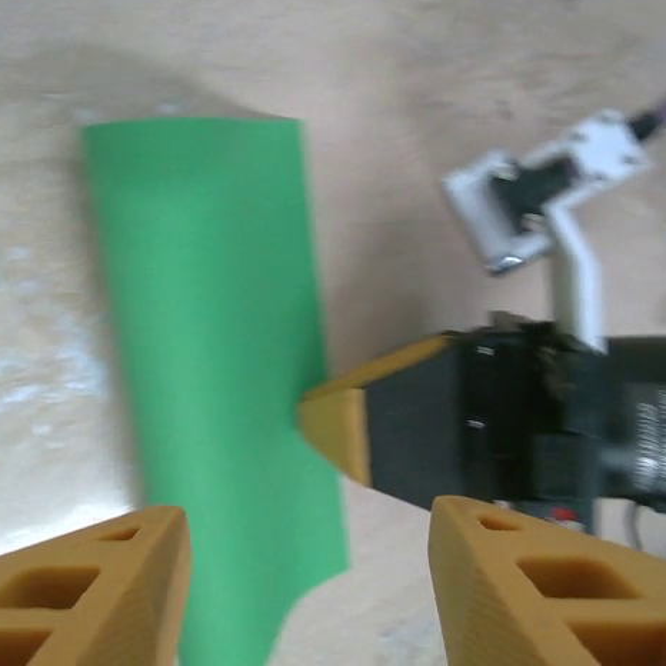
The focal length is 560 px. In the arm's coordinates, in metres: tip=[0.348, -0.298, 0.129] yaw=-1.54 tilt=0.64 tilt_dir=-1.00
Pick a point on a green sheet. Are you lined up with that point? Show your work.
Green sheet: at (200, 197)
Spot straight below the gripper: (125, 382)
Gap right in the picture: about 0.025 m
Gap up in the picture: about 0.060 m
Picture right, in the arm's axes = (cos(yaw), sin(yaw)) = (cos(-1.54), sin(-1.54)) = (0.031, -1.000)
Picture up, in the arm's axes = (-sin(yaw), cos(yaw)) = (1.000, 0.031)
Move = gap right * picture right + gap up * picture up = 0.025 * (0.031, -1.000) + 0.060 * (1.000, 0.031) = (0.061, -0.023) m
Goal = tip + move = (0.348, -0.298) + (0.061, -0.023) = (0.409, -0.321) m
Length of the move = sqrt(0.061^2 + (-0.023)^2) = 0.065 m
Lined up (within 0.02 m)? 0.065 >= 0.02, so no
